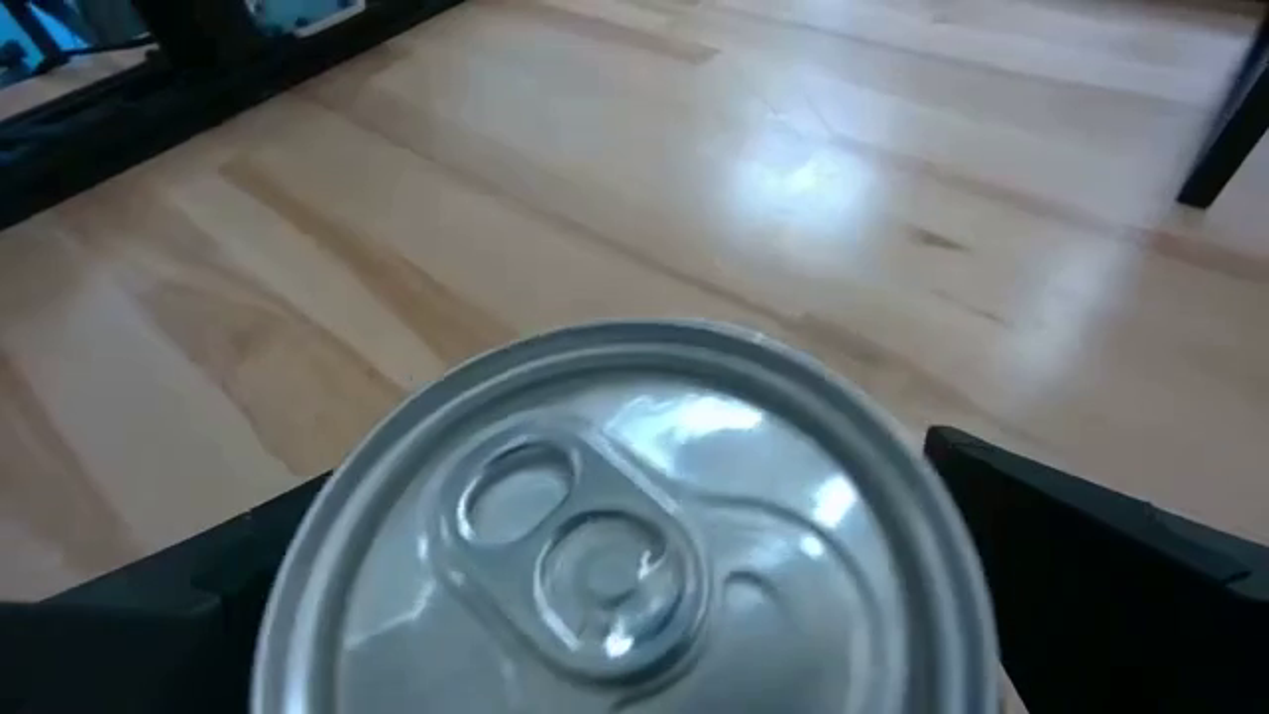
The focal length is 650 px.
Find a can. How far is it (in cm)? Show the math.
Pixel: (637, 526)
Edge pixels: (306, 517), (958, 517)
Apparent span = 958 − 306 = 652 px
Physical span ≈ 6.3 cm
Depth = focal length × physical span ÷ apparent span = 650 × 6.3 ÷ 652 = 6.3 cm
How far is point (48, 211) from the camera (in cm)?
33.1
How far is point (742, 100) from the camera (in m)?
0.33
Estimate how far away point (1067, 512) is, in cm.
8.0
